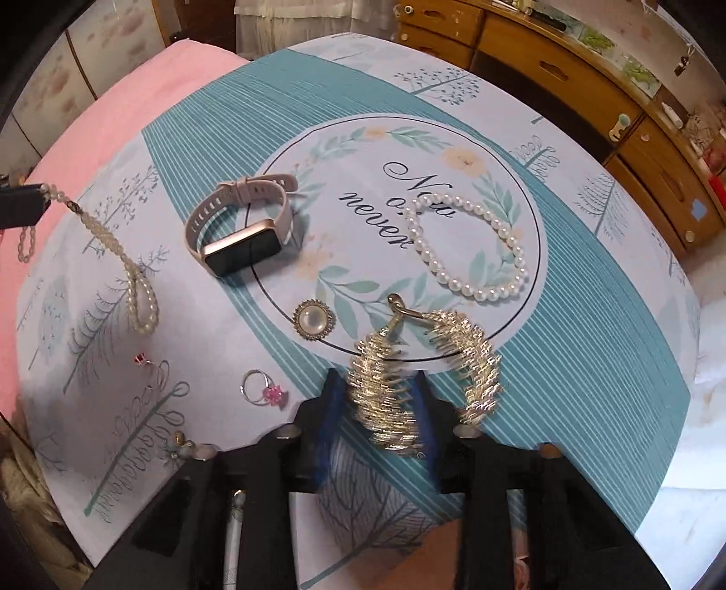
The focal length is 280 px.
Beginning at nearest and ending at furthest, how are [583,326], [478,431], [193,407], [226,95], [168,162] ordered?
[478,431] < [193,407] < [583,326] < [168,162] < [226,95]

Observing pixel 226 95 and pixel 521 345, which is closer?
pixel 521 345

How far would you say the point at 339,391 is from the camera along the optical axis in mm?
107

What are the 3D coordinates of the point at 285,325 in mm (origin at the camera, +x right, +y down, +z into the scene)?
(-45, 7, 137)

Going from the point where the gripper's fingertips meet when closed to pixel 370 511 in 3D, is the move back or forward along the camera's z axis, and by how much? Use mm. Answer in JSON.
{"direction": "back", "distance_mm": 18}

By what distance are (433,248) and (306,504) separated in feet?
0.502

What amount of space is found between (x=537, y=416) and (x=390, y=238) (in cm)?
13.2

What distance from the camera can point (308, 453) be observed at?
7.1 cm

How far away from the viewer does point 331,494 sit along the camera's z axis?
11.3cm

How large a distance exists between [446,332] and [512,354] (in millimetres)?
41

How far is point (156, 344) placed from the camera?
129 mm

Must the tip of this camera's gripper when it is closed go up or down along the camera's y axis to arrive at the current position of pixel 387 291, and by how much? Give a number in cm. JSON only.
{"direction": "up", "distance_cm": 4.7}

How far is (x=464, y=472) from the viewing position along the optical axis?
65 millimetres

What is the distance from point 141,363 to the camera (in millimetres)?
123

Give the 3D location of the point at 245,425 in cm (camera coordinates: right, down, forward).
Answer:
(-6.5, 5.7, 12.0)

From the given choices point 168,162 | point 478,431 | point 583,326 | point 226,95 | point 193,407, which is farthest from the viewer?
point 226,95

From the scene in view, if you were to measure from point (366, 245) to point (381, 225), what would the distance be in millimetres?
16

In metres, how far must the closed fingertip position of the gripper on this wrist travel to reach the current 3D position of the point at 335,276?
0.062

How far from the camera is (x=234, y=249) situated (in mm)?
126

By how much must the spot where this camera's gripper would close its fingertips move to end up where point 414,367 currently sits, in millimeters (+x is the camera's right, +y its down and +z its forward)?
(19, -9, 4)

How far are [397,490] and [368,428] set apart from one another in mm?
38

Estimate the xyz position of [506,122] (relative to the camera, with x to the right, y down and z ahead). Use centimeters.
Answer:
(13.0, -18.7, 20.4)

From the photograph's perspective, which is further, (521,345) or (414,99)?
(414,99)

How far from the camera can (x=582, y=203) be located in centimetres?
17.9

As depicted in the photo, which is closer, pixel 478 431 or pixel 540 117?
pixel 478 431

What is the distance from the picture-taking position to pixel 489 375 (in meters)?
0.126

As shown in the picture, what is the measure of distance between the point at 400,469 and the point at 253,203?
0.580ft
